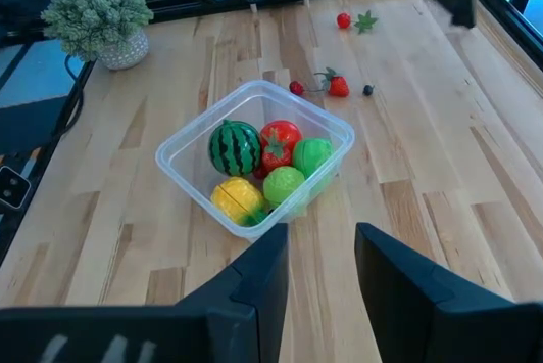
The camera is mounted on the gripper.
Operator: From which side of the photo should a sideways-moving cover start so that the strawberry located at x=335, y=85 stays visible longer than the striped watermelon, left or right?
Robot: left
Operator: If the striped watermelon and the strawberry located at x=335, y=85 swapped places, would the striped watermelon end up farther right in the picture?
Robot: yes
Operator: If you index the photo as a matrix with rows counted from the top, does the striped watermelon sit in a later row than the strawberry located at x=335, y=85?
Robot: yes
